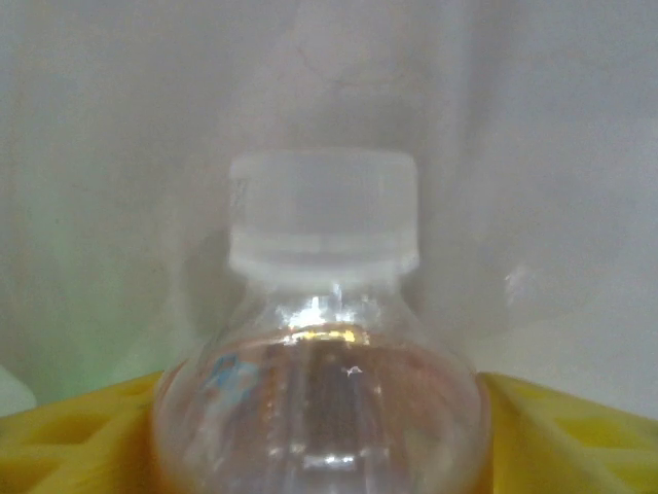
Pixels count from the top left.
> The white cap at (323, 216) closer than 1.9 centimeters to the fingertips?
no
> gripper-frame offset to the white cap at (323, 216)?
left: 0.2 centimeters, up: 3.9 centimeters, forward: 1.2 centimeters
